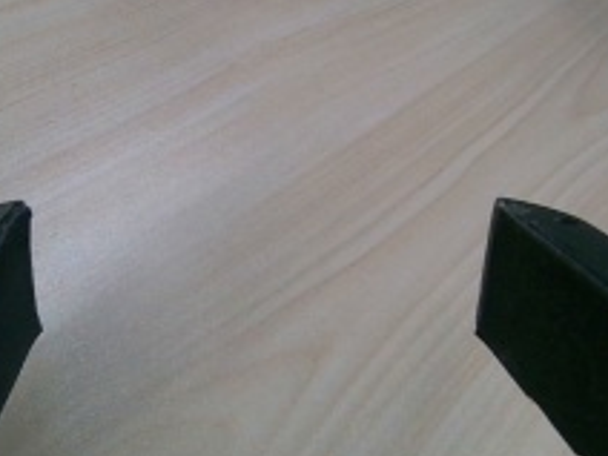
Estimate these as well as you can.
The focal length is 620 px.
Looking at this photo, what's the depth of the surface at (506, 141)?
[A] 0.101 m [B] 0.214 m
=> [B]
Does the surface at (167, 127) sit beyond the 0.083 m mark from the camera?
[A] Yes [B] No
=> [A]
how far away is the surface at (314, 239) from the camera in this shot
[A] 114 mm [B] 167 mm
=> [B]
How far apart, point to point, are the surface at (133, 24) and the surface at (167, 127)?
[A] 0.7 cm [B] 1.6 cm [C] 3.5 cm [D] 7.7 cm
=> [C]
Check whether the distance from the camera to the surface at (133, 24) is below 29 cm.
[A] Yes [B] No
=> [A]
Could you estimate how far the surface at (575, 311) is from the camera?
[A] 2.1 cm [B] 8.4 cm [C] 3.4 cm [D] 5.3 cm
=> [B]
